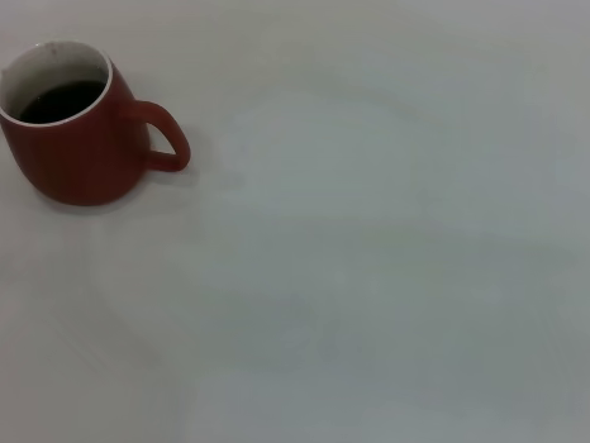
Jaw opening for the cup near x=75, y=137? about 9.7 cm
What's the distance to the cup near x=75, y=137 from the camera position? about 52.6 cm
